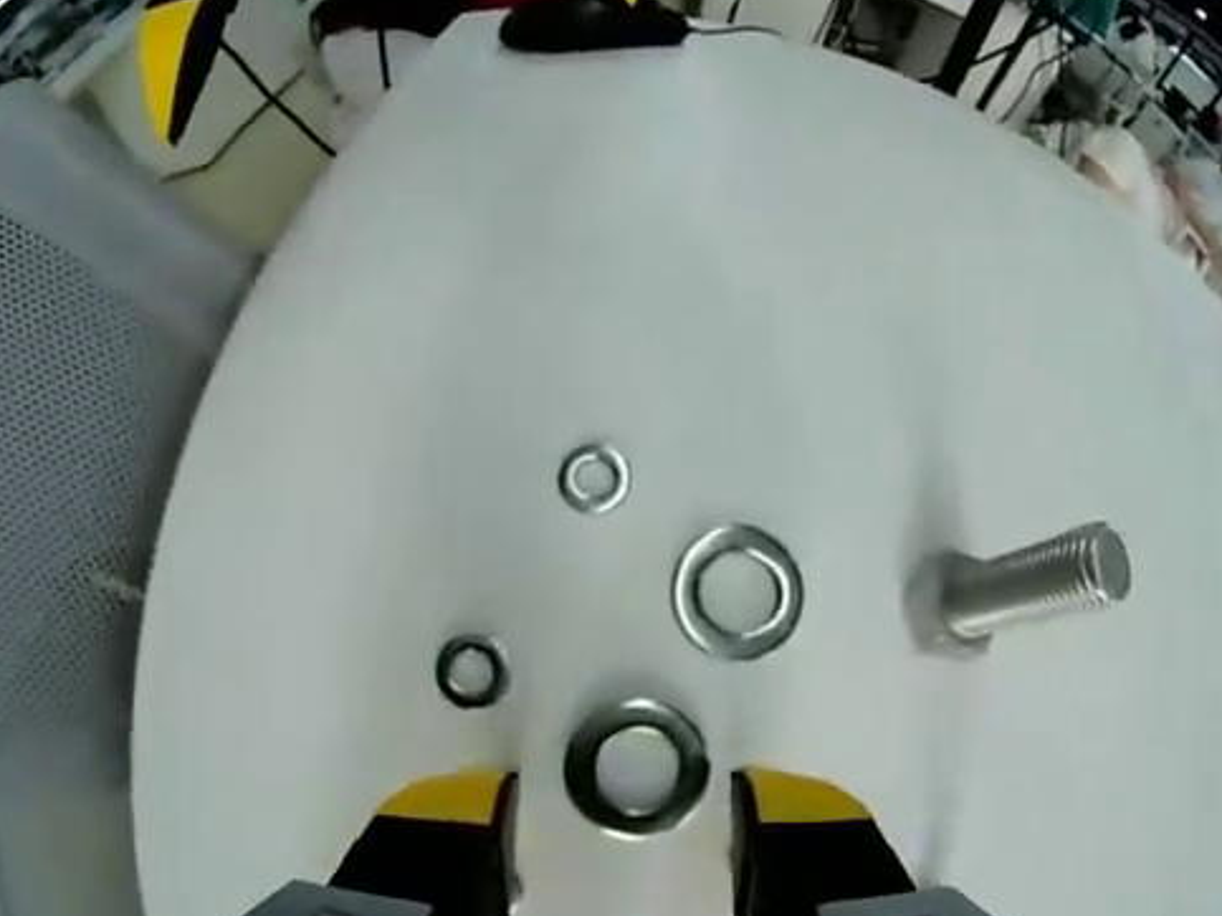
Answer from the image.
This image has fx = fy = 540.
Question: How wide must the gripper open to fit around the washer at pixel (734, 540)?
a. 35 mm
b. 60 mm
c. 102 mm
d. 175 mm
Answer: a.

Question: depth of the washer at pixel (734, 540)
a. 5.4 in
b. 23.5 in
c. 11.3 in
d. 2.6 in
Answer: a.

